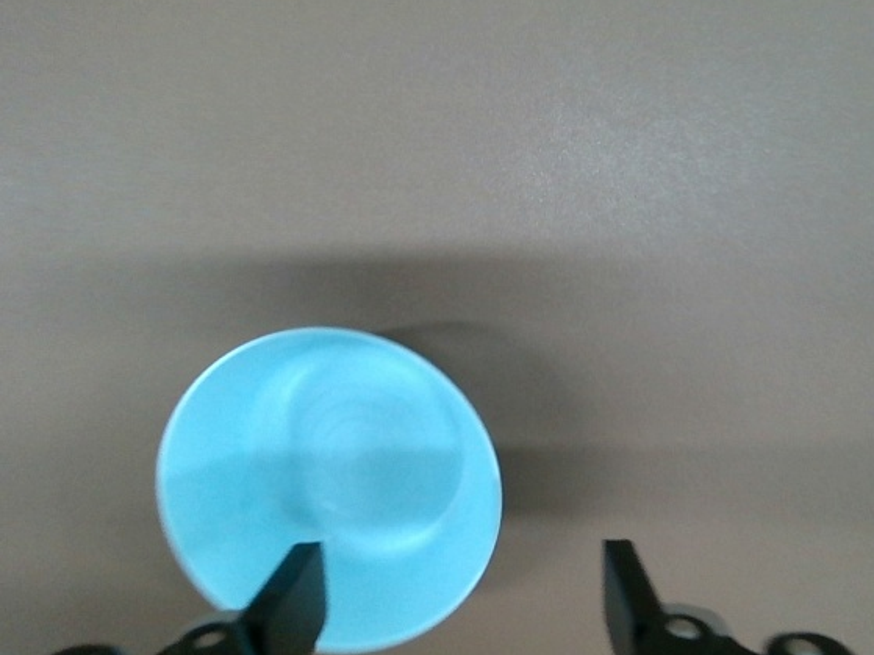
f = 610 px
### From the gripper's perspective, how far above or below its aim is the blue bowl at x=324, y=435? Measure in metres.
A correction of 0.013 m up.

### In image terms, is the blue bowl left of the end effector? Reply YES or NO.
YES

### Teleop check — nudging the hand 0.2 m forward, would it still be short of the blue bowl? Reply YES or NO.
NO

